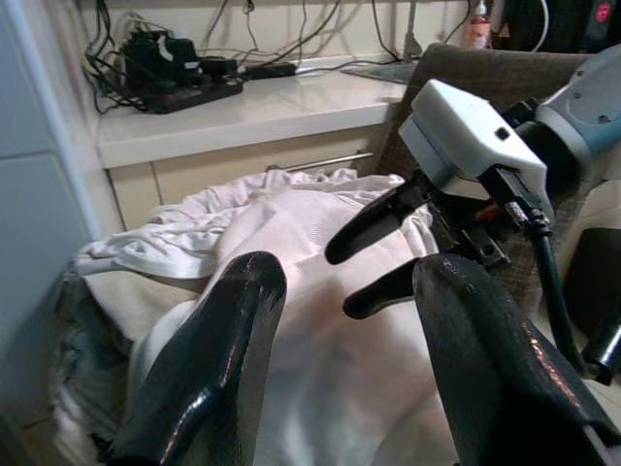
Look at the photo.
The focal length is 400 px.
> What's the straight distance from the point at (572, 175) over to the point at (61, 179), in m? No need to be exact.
0.36
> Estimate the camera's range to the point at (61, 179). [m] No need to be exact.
0.32
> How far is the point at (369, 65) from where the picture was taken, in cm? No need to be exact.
102
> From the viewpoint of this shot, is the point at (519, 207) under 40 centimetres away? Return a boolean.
true
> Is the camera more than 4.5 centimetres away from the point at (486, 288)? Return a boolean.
true
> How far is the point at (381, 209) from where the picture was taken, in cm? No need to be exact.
23
